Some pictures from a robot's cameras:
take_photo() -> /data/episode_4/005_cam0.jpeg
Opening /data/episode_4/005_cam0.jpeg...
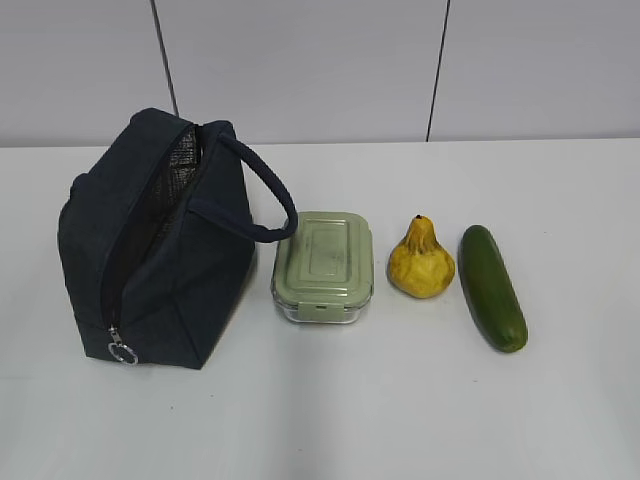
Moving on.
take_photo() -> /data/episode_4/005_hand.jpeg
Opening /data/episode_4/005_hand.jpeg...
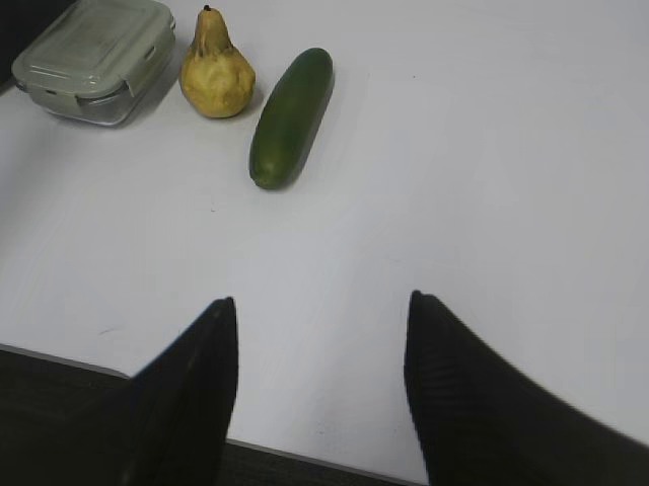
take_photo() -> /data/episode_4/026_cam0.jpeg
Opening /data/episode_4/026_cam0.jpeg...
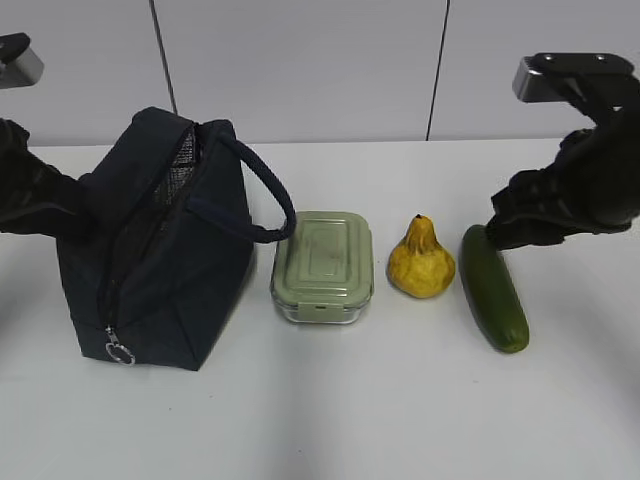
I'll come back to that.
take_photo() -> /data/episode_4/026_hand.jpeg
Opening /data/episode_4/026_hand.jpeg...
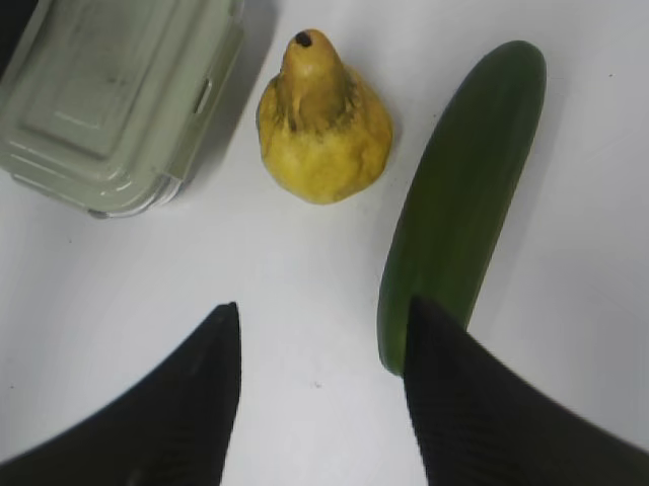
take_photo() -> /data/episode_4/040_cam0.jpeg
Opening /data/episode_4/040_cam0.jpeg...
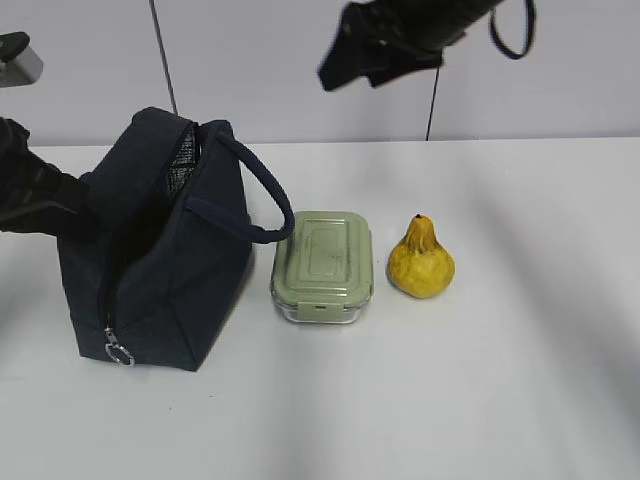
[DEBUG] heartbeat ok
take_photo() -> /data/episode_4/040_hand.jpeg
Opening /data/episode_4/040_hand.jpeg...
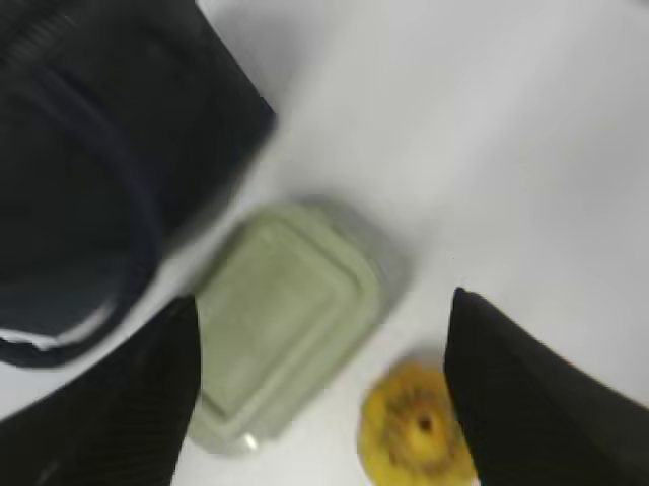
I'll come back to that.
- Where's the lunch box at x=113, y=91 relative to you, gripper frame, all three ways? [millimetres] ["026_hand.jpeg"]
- Go 101 millimeters to the left, 30 millimeters up and 159 millimeters forward.
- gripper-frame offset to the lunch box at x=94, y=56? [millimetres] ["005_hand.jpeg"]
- It needs 190 millimeters to the left, 26 millimeters up and 363 millimeters forward.
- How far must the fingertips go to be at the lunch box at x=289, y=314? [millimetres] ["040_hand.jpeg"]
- About 185 millimeters from the lunch box at x=289, y=314.
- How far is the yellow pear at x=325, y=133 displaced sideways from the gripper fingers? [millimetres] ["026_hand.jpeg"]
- My estimate is 4 millimeters to the right.
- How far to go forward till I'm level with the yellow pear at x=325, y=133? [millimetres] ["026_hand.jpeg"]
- Approximately 124 millimeters.
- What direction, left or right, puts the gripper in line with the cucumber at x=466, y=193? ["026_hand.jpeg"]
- Right, judging by the image.
